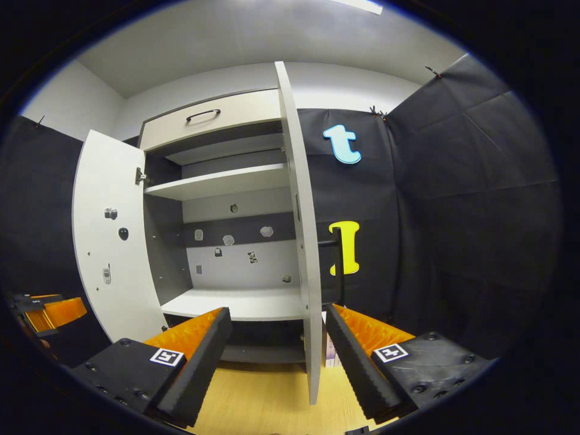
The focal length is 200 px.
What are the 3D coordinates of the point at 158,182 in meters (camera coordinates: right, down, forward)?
(-0.470, -0.150, 0.571)

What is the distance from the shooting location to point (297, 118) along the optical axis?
208mm

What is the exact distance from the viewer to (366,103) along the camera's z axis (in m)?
1.03

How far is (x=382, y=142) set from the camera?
37.06 inches

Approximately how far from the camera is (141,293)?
0.40m

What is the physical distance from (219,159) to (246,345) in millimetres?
822

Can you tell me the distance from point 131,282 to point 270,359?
49.6 cm

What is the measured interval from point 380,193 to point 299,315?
77.5 centimetres

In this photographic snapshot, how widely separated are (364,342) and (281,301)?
1.731ft

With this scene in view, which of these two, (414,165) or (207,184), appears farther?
(414,165)

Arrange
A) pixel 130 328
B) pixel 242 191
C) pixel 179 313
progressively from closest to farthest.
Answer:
pixel 130 328 < pixel 179 313 < pixel 242 191

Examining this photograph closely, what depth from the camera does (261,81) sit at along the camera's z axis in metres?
1.03

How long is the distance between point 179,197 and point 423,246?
117.1 cm

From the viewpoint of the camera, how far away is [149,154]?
513 millimetres

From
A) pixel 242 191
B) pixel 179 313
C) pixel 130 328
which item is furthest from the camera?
pixel 242 191

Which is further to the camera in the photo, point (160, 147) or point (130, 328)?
point (160, 147)

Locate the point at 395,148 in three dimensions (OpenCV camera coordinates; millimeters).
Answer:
(637, -464, 969)

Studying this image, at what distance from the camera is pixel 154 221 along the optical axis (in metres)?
0.53

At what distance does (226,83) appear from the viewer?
1.02 meters

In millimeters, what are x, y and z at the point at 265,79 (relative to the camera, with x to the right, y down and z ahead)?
(-146, -1115, 1033)

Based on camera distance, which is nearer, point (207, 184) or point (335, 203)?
point (207, 184)

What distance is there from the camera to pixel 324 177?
926mm

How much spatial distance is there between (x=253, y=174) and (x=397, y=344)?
1.688 ft
